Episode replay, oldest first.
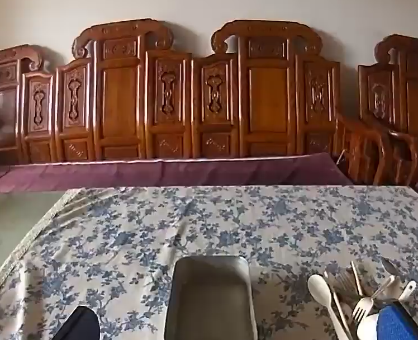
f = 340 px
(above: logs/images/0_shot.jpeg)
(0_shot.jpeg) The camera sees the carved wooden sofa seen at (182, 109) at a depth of 159 centimetres.
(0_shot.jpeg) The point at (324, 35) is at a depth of 153 centimetres.
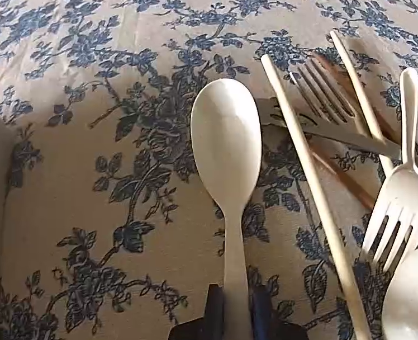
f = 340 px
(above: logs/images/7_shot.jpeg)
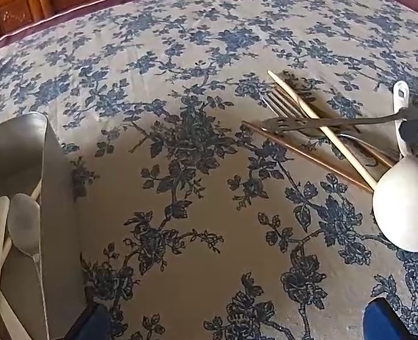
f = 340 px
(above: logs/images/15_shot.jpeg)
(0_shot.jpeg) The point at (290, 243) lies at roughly 69 centimetres from the camera.
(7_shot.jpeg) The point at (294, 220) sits 14 centimetres from the camera.
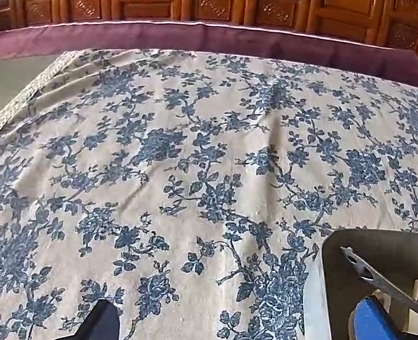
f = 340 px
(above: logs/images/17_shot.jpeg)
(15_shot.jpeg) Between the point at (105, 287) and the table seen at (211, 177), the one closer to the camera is the point at (105, 287).
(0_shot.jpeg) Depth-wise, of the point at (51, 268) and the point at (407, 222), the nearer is the point at (51, 268).
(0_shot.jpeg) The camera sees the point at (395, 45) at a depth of 147 centimetres.
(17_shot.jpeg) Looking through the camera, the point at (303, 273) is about 25 centimetres away.
